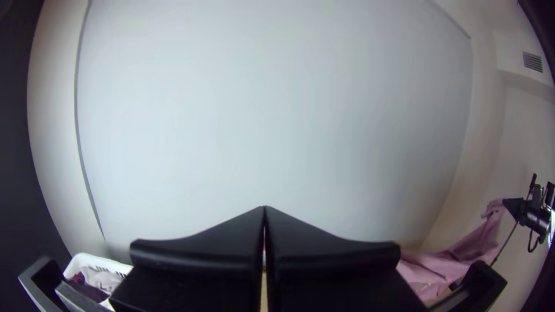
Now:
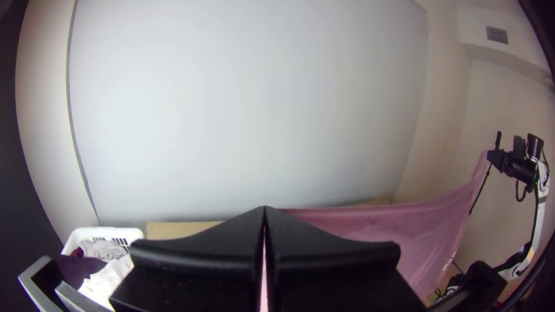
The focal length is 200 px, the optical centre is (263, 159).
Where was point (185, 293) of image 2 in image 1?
on the gripper
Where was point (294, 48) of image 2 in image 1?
[337, 77]
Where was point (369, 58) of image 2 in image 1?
[417, 91]
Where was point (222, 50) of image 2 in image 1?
[250, 75]
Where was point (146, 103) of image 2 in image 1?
[157, 133]
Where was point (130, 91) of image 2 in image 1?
[139, 116]
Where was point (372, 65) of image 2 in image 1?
[420, 99]
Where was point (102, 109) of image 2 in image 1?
[108, 133]
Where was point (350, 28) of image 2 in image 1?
[399, 53]
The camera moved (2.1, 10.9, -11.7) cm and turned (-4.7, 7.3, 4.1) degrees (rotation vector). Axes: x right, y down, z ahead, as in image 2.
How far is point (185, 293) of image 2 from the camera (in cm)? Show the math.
Same point in image 1: it moves with the camera, so can't triangulate
Depth by eye ≈ 3.4 cm
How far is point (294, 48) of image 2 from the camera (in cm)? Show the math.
Same point in image 1: (337, 77)
Lens distortion: too large to triangulate
Depth by eye ≈ 68.4 cm
